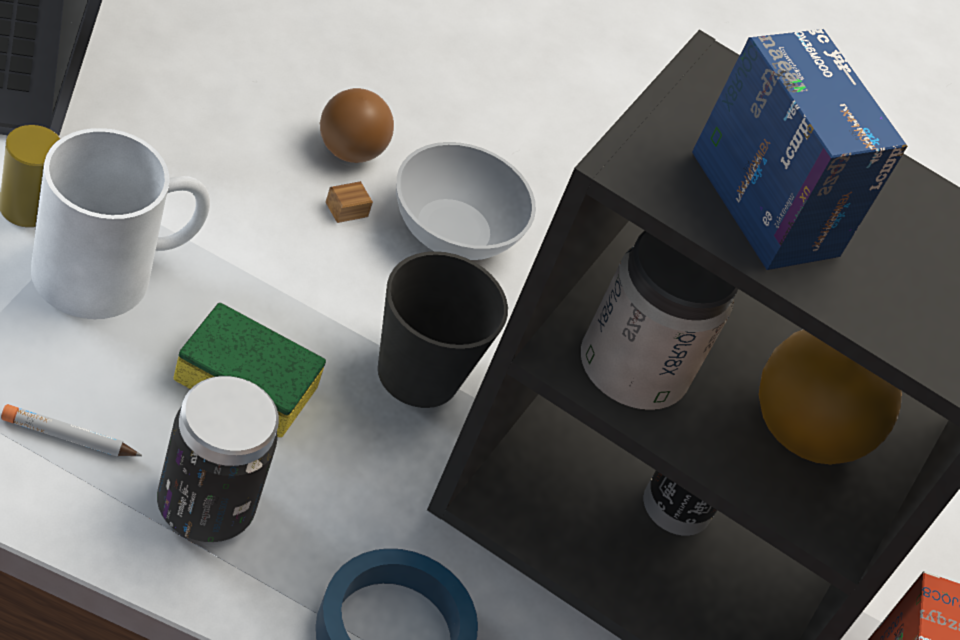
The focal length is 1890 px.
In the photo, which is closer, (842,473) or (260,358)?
(842,473)

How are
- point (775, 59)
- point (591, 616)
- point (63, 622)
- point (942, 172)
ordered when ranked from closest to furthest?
point (775, 59) → point (591, 616) → point (942, 172) → point (63, 622)

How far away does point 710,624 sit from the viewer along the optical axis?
1.254 m

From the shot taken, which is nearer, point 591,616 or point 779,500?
point 779,500

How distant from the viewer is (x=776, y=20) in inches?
67.59

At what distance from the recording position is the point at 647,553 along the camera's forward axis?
1.277m

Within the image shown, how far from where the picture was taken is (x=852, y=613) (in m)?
1.114

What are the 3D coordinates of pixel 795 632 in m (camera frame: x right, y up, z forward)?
(0.211, -0.209, 1.268)

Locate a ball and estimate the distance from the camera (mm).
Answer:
[356,125], 1416 mm

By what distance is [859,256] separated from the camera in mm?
1037

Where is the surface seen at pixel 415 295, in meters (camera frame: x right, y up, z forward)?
(-0.045, 0.017, 1.322)

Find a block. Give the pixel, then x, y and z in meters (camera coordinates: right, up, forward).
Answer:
[349, 202], at (-0.097, 0.087, 1.403)

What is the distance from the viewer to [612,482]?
130.8cm

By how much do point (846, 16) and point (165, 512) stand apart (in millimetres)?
870

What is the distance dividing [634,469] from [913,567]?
8.46 inches

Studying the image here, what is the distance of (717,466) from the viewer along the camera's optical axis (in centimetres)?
112.8

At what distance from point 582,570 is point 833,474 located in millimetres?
195

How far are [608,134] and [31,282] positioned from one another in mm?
464

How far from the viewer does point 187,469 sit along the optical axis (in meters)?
1.150
